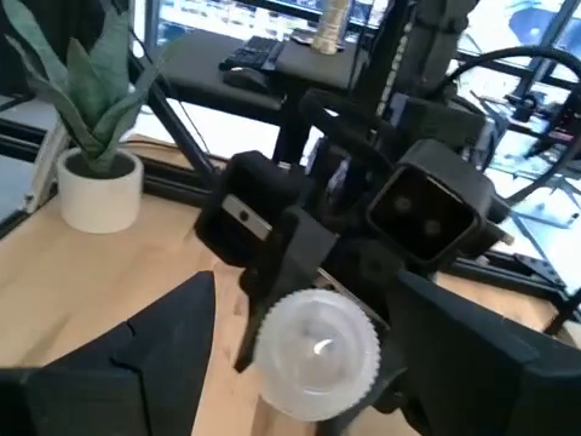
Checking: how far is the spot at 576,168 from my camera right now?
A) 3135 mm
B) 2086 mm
A
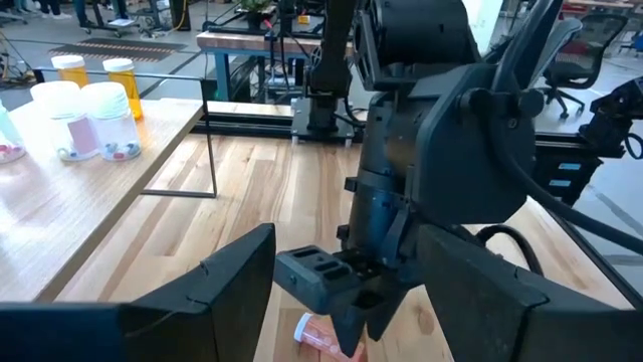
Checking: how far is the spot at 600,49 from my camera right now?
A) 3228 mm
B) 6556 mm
A
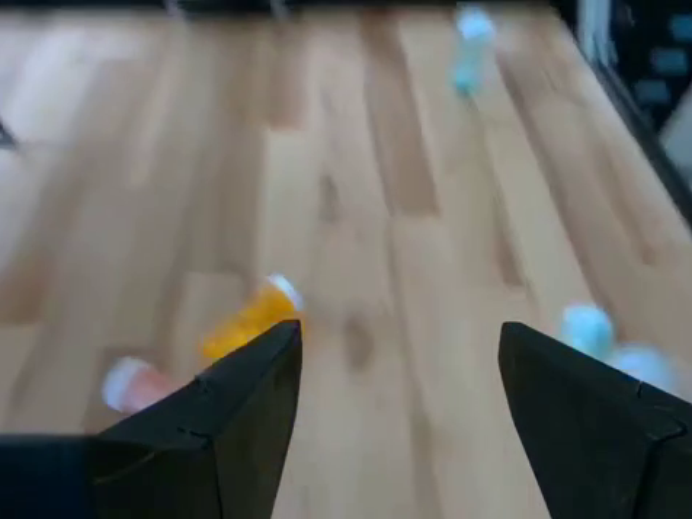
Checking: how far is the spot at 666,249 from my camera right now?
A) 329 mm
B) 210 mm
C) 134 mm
A
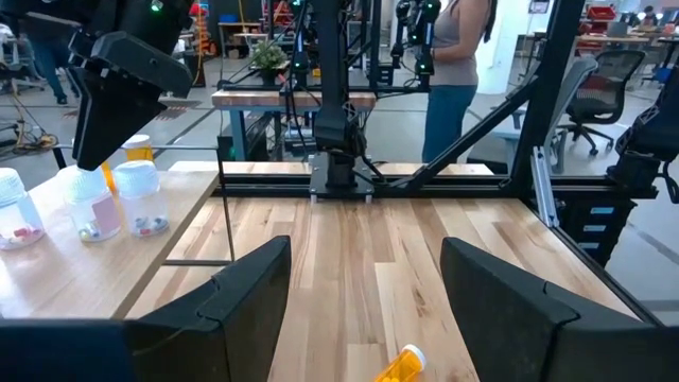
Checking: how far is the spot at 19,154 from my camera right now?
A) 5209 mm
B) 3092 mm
B
